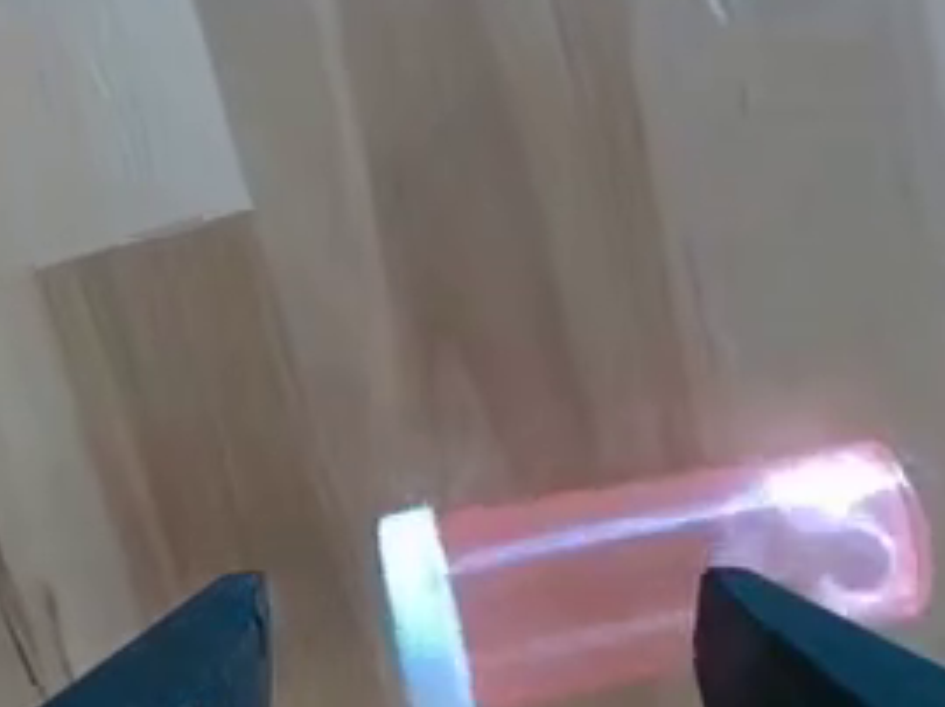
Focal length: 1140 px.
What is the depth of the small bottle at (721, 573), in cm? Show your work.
Physical span ~ 6.9 cm
Edges: (393, 628), (929, 539)
Apparent span = sqrt((929 - 393)**2 + (628 - 539)**2) = 543 px
Distance = focal length * physical span / apparent span = 1140 * 6.9 / 543 = 14.5 cm
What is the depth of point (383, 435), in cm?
15.3
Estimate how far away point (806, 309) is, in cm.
14.5
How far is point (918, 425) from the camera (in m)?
0.146
